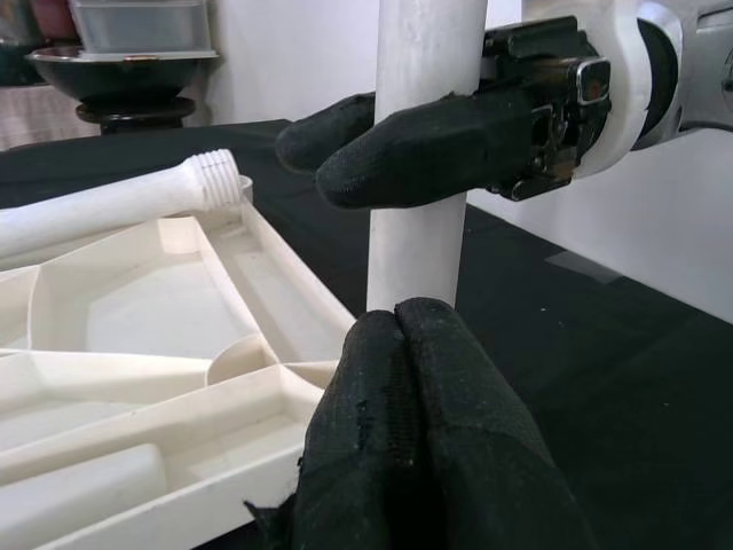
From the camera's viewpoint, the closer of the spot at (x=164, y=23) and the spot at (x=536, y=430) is the spot at (x=536, y=430).
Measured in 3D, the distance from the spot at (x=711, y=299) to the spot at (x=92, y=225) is 45.9 centimetres.
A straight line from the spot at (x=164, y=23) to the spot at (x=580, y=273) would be 88.2 centimetres long.
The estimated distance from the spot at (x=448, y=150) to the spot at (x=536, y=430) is 9.0 centimetres.
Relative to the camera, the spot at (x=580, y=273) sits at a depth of 38.2 centimetres.
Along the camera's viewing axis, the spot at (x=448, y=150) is 13.3 centimetres out.
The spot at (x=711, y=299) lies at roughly 35.3 centimetres from the camera.
